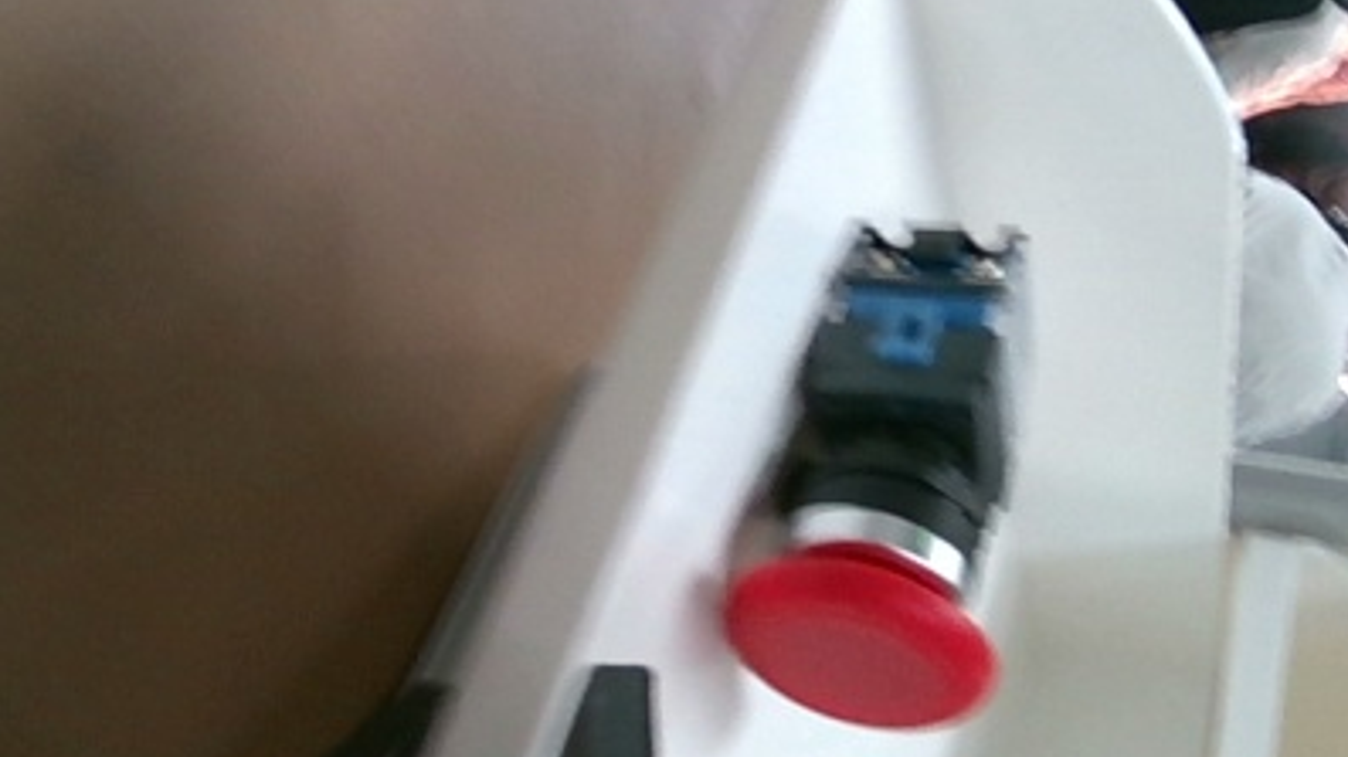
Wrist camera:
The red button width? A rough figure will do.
about 3 cm
